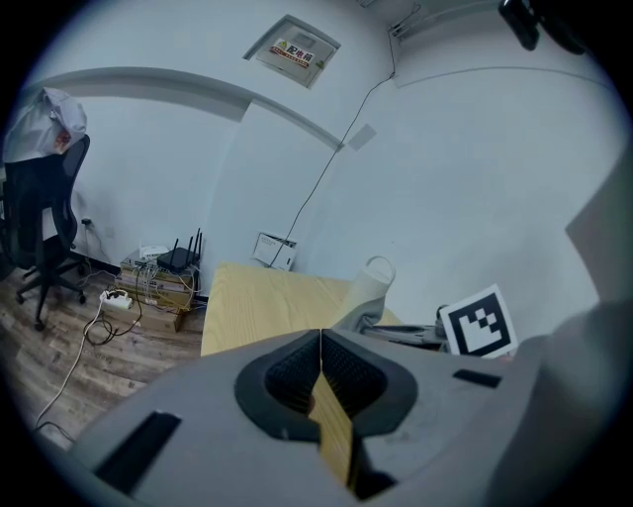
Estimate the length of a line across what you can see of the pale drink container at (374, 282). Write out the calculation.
True size ≈ 6.5 cm
Edges: (350, 288), (384, 306)
Size in the image = √((384 - 350)² + (306 - 288)²) = 38 px
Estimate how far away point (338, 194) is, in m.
1.003
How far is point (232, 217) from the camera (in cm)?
87.0
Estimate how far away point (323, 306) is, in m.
0.409
